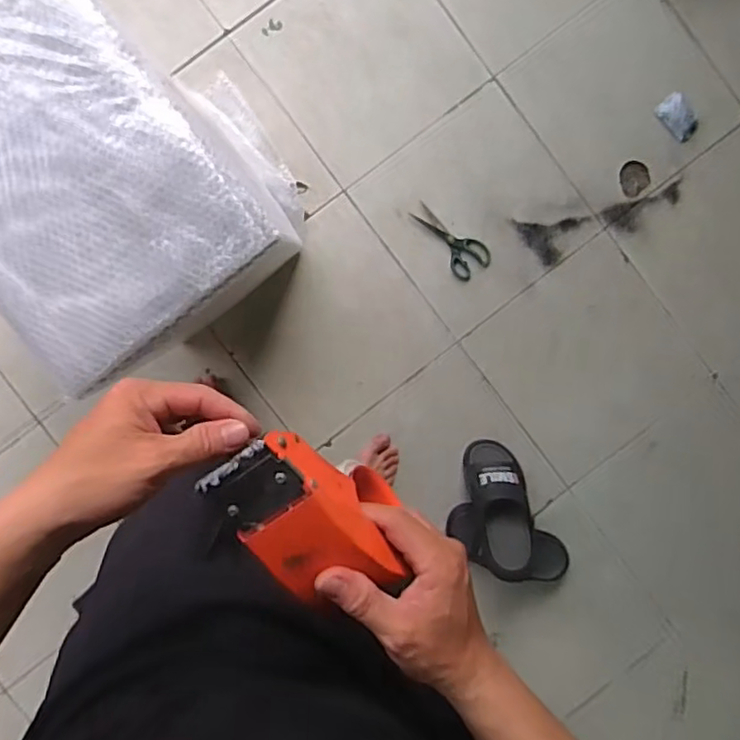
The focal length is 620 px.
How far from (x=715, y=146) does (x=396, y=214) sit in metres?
0.707

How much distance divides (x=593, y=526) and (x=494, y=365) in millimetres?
393

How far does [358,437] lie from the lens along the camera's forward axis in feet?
4.391

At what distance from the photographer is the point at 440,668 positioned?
1.326ft

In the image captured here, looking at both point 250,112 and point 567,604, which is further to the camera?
point 567,604

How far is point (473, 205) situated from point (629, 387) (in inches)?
19.78

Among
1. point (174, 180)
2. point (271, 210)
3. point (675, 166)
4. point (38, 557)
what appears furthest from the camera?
point (675, 166)

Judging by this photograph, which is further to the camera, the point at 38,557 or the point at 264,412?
the point at 264,412

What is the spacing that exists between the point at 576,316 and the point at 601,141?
38.2 cm

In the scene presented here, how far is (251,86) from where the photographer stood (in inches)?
48.81

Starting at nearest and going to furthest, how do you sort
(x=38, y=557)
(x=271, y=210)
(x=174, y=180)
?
1. (x=38, y=557)
2. (x=174, y=180)
3. (x=271, y=210)

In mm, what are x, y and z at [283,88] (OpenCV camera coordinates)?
(-183, -599, 1254)

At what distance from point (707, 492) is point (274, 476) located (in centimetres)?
135.9

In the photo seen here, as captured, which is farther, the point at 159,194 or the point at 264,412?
the point at 264,412

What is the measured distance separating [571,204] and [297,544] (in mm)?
1145

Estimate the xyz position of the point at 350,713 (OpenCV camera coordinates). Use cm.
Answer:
(-1.3, 21.5, 41.5)

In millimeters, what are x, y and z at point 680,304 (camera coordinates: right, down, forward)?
(656, -147, 1329)

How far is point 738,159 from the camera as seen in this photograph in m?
1.335

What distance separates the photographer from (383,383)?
1.334 meters

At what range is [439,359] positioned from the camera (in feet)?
4.418

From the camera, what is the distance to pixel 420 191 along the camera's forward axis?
4.244 feet

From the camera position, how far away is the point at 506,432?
1367 mm

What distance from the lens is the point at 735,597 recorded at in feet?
4.674
